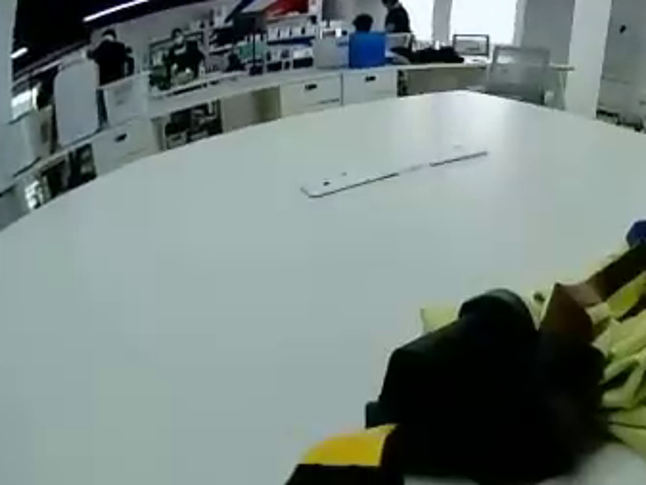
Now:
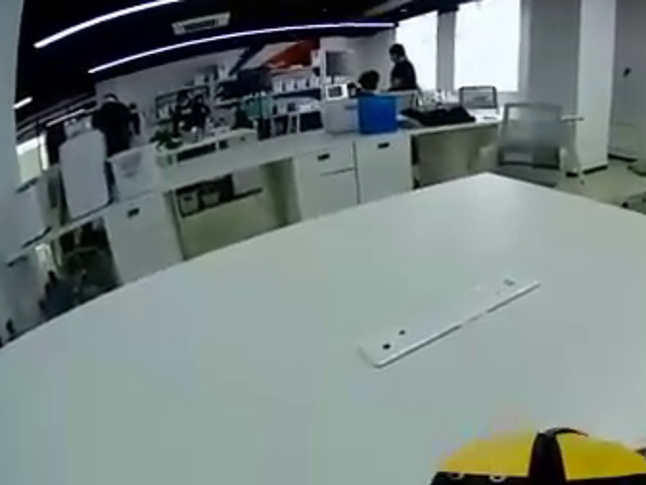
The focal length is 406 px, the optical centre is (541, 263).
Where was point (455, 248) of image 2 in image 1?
[415, 130]
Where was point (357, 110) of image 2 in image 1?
[348, 46]
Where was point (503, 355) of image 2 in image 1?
[435, 191]
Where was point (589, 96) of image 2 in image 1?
[582, 49]
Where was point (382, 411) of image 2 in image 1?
[305, 224]
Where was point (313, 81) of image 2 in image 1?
[308, 28]
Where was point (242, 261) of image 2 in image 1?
[215, 146]
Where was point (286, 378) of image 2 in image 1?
[228, 210]
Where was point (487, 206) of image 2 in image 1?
[456, 108]
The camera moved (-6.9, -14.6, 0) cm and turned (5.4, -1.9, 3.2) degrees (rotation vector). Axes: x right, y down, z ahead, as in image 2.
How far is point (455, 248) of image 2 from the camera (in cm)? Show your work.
Same point in image 1: (415, 130)
Lens distortion: too large to triangulate
Depth by eye ≈ 76.0 cm
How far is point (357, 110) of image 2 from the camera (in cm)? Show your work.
Same point in image 1: (348, 46)
Lens distortion: too large to triangulate
Depth by eye ≈ 236.4 cm
